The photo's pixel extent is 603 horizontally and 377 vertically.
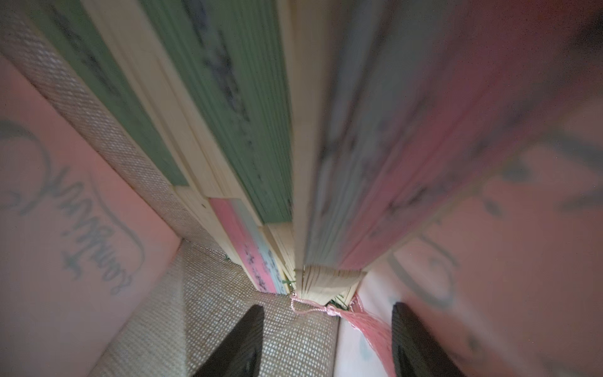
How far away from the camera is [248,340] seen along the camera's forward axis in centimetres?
7.6

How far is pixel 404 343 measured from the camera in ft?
0.261

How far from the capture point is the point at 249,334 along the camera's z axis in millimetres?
77
